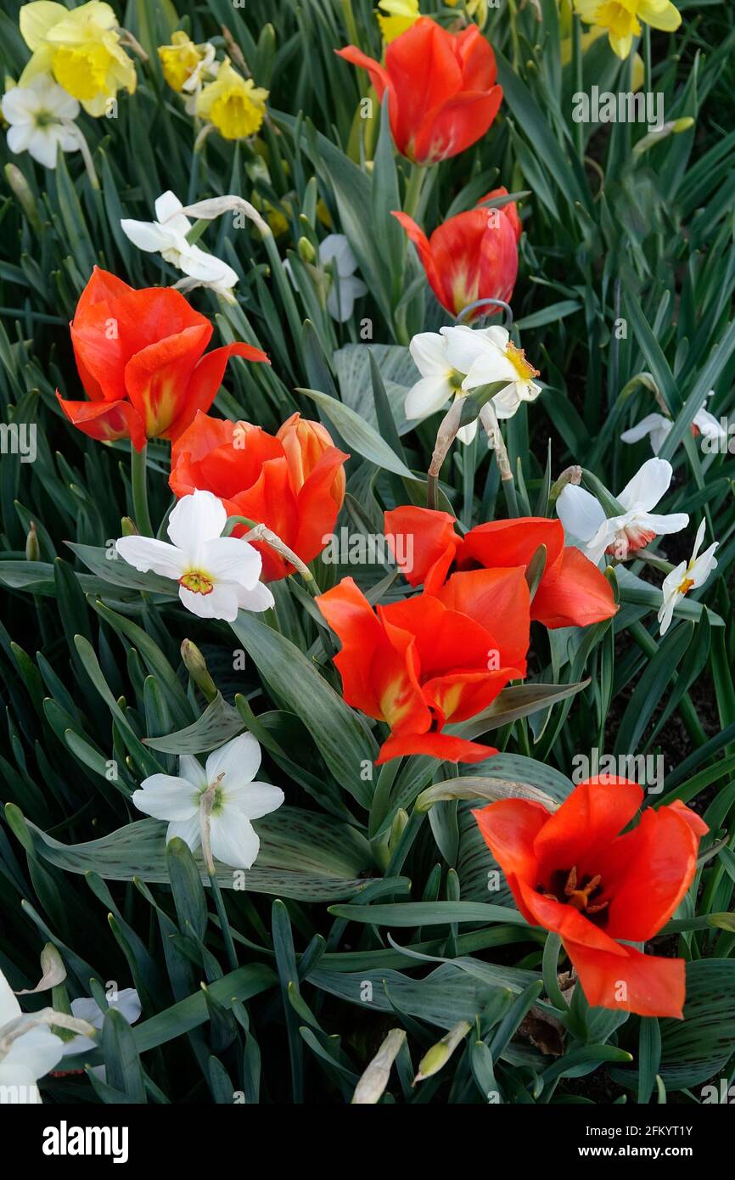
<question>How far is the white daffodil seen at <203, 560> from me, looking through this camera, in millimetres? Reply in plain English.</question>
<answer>In camera coordinates, the white daffodil seen at <203, 560> has a depth of 621 mm.</answer>
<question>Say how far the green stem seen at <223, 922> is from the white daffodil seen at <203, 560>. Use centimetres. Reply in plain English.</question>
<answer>The real-world distance between the green stem seen at <223, 922> and the white daffodil seen at <203, 560> is approximately 15.4 cm.</answer>
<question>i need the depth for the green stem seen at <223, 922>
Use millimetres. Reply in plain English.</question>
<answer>The green stem seen at <223, 922> appears at a camera distance of 661 mm.</answer>
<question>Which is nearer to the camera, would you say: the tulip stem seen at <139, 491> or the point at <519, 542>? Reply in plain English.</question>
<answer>Between the tulip stem seen at <139, 491> and the point at <519, 542>, the lens is nearest to the point at <519, 542>.</answer>
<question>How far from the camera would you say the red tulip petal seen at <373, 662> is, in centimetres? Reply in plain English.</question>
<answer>The range from the camera to the red tulip petal seen at <373, 662> is 60.9 cm.</answer>
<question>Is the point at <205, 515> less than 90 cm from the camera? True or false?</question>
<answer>true</answer>
